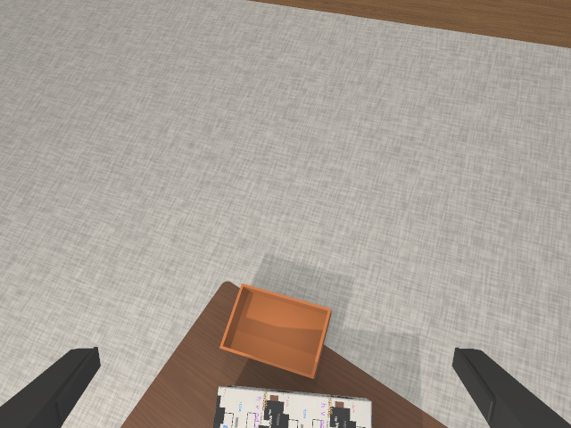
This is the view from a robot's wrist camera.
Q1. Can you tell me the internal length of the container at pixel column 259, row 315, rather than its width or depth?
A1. Around 10.6 centimeters

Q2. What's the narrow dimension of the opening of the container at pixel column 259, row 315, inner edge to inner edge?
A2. Around 7.2 centimeters

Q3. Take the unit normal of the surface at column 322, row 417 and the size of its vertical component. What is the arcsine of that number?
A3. Around 90 deg

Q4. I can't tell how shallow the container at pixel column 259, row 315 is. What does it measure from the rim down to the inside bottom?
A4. Around 3.5 centimeters

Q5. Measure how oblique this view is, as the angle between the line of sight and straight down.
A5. Around 24 deg

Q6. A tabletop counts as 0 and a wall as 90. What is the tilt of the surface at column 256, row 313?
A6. Around 0 deg

